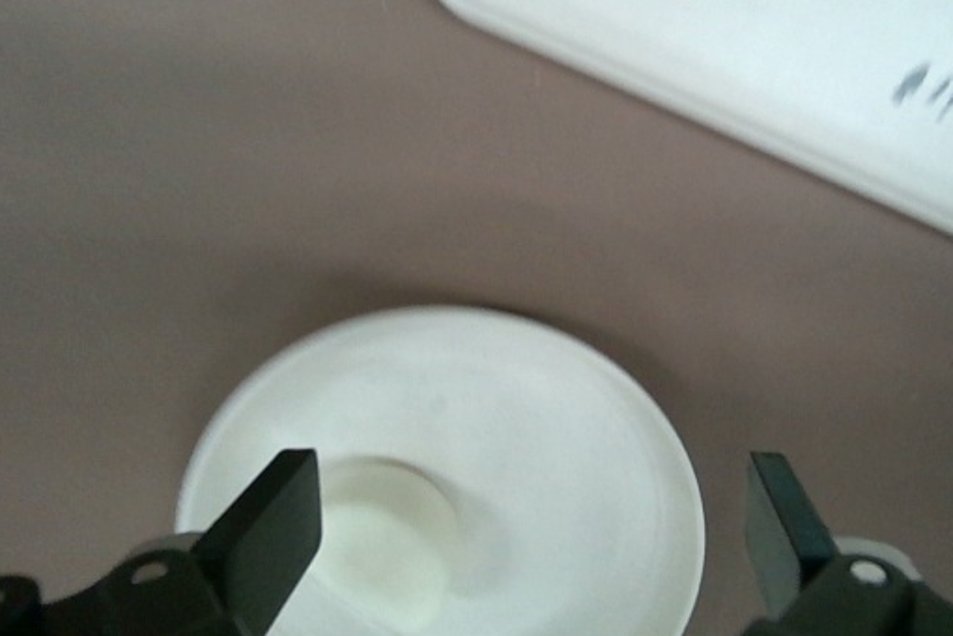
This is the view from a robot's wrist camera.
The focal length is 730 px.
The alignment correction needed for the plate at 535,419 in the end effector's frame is 0.007 m left and 0.028 m down.
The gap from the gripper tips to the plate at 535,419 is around 0.127 m.
